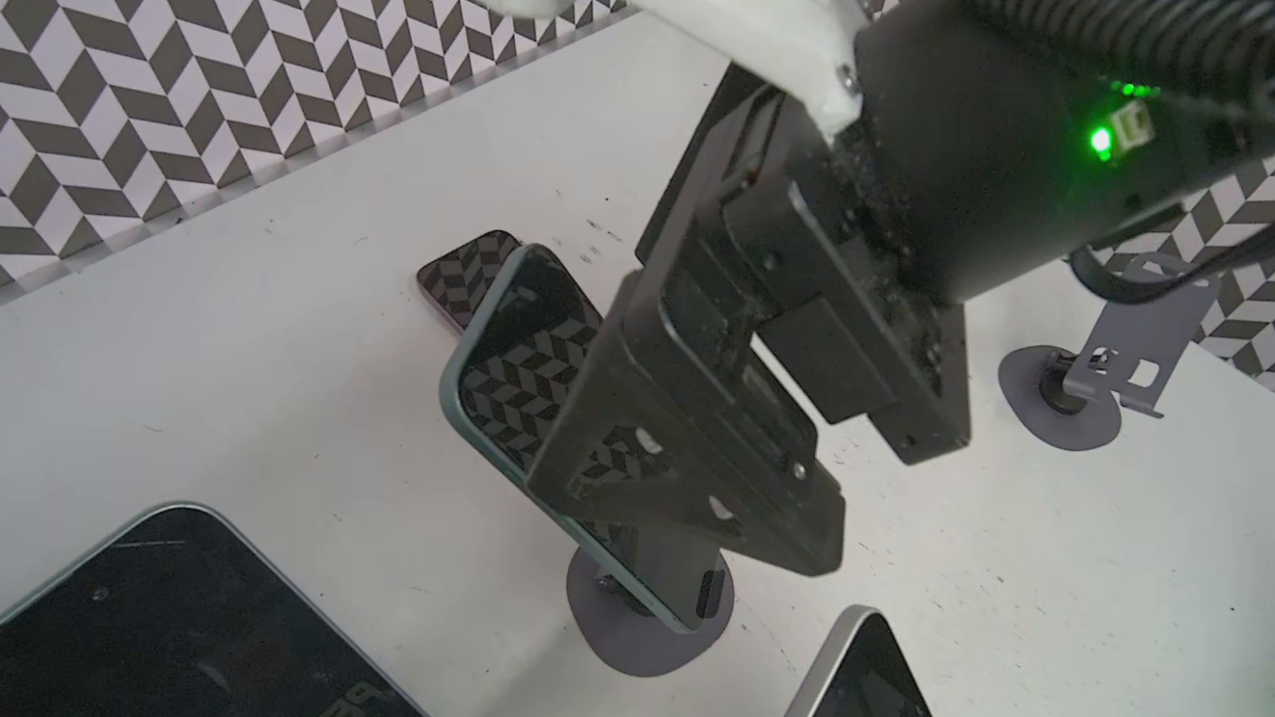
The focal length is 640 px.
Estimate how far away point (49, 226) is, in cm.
39.7
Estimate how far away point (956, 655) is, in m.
0.34
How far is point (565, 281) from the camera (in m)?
0.22
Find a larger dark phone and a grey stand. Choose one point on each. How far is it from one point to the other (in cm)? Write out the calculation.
Larger dark phone: pixel (163, 708), depth ≈ 16.6 cm
Grey stand: pixel (1064, 391), depth ≈ 43.5 cm
Gap in the image plane ≈ 39.4 cm
Depth gap = 43.5 - 16.6 = 26.9 cm
Straight-line distance = sqrt(gap in the image plane^2 + depth gap^2) = sqrt(39.4^2 + 26.9^2) = 47.7 cm
